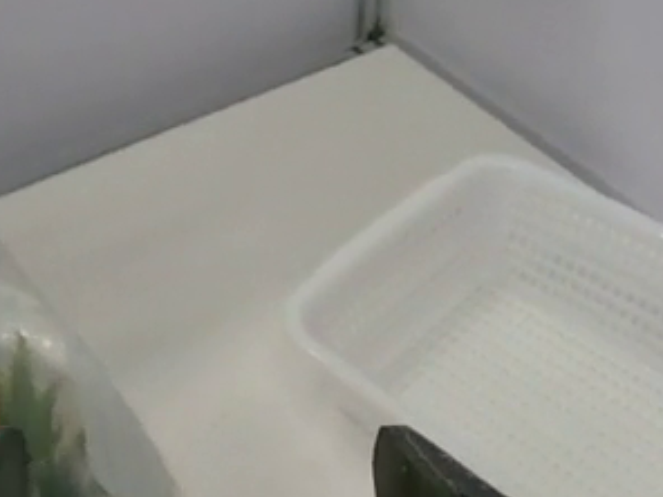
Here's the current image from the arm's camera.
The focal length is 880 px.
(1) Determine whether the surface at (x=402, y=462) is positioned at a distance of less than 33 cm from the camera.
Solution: Yep.
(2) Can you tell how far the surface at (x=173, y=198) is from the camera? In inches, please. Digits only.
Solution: 33.6
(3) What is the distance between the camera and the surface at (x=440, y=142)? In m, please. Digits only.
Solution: 0.922
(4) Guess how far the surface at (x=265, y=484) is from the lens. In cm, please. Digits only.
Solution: 62.6
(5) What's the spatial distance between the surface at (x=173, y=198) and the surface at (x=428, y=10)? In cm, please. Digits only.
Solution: 37.3
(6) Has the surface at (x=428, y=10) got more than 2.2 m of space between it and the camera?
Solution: Nope.
